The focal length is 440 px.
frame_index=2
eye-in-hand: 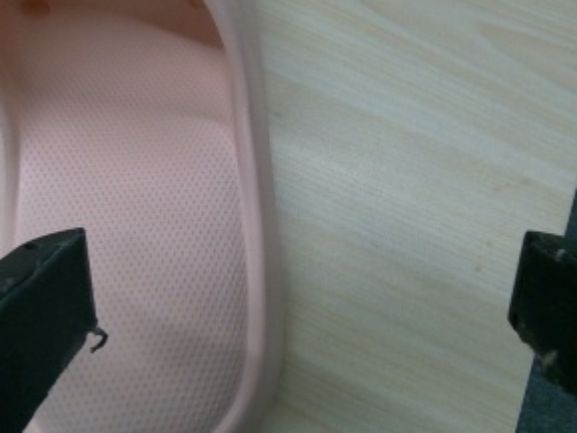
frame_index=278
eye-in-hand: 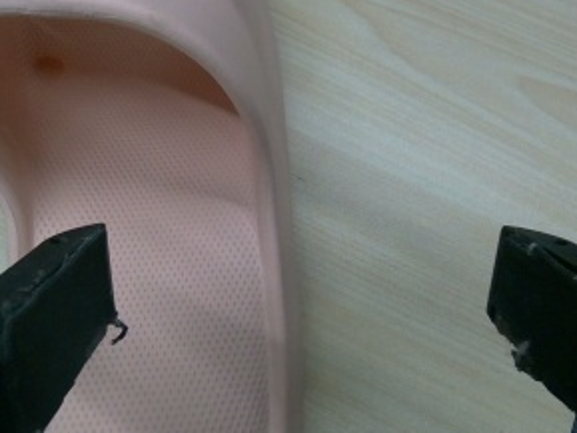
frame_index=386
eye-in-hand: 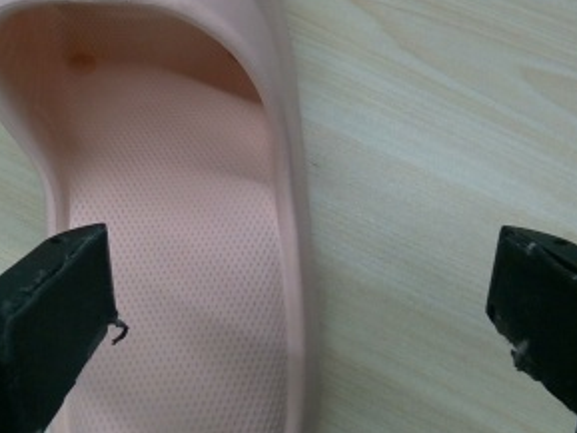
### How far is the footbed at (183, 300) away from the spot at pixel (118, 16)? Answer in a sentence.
I'd say 11.2 centimeters.

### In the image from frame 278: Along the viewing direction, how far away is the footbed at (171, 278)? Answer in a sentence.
The camera is 14.0 centimeters from the footbed at (171, 278).

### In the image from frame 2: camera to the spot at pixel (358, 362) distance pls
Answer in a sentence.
The depth is 15.5 centimeters.

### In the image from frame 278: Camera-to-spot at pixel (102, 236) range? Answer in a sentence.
The camera is 8.4 centimeters from the spot at pixel (102, 236).

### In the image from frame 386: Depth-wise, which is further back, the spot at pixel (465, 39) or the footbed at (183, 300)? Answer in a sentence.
The spot at pixel (465, 39) is farther.

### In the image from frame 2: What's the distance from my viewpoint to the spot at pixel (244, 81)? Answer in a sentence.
I'd say 14.2 centimeters.

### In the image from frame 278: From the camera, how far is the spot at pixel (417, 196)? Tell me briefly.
Roughly 17.4 centimeters from the viewpoint.

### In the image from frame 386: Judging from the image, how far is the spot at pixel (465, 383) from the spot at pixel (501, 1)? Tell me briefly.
Around 17.6 centimeters.

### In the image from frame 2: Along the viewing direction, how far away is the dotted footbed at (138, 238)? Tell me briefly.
Around 14.1 centimeters.

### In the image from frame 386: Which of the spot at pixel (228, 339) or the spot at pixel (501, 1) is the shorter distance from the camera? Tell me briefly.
Going with the spot at pixel (228, 339).

